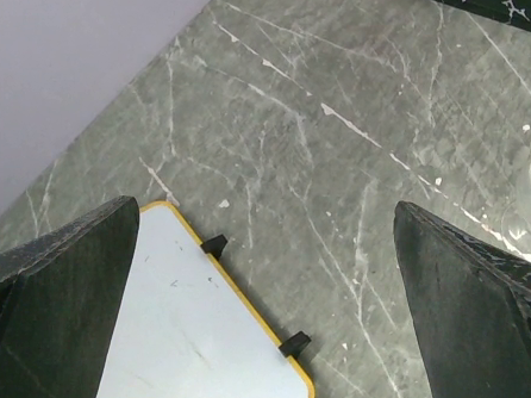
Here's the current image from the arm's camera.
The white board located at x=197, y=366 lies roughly 371 mm from the fingertips.
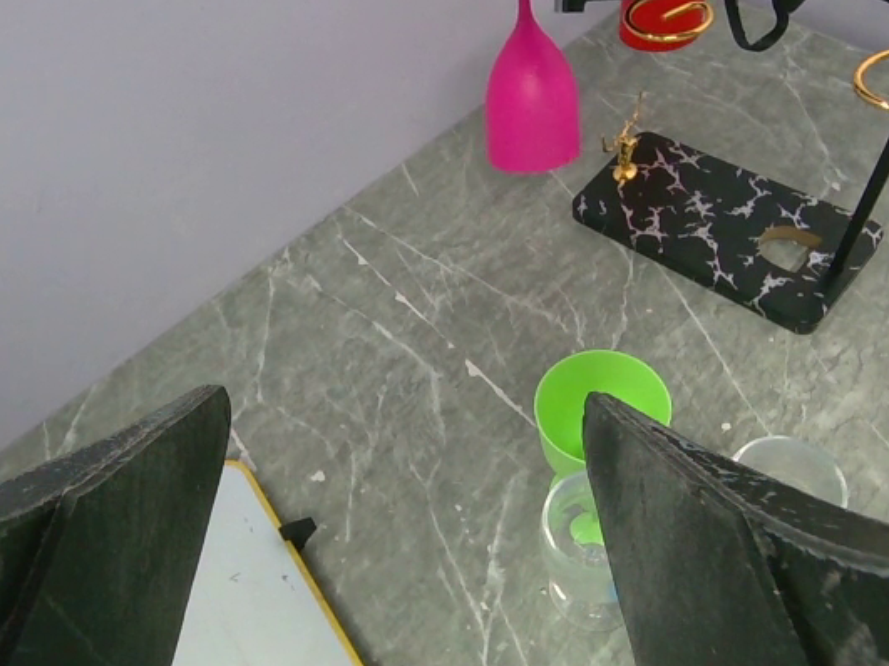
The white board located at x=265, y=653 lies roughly 415 mm from the fingertips.
